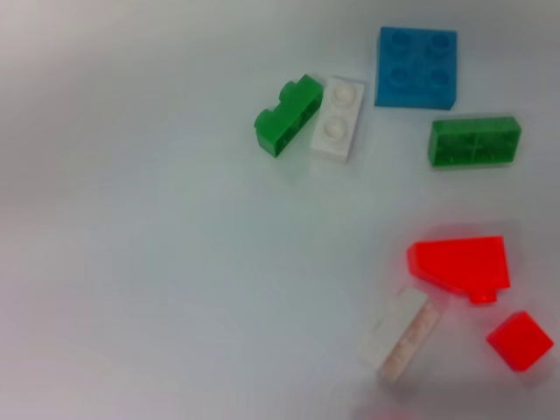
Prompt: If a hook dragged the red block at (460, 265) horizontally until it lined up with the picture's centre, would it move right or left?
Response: left

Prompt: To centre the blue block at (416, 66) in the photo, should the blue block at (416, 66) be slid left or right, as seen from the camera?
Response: left

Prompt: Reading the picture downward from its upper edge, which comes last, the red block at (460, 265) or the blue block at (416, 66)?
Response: the red block

